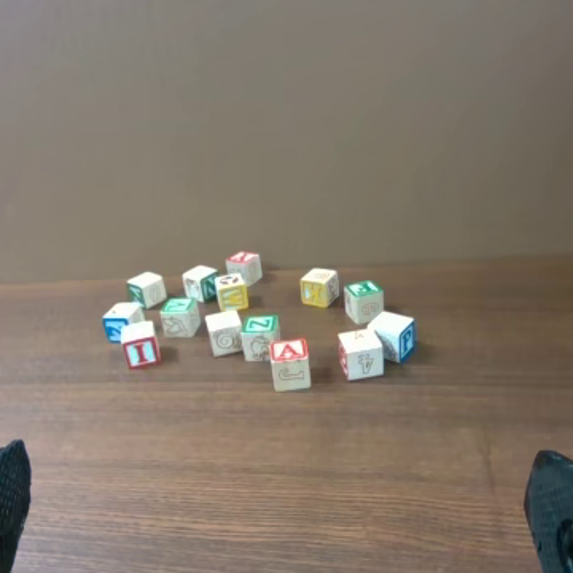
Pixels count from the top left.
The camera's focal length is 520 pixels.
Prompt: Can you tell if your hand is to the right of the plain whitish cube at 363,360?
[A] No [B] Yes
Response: [A]

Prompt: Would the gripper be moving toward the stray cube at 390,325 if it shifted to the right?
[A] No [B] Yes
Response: [B]

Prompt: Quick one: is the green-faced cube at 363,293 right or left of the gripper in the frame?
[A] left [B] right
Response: [B]

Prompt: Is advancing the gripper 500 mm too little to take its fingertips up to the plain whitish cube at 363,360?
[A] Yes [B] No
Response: [B]

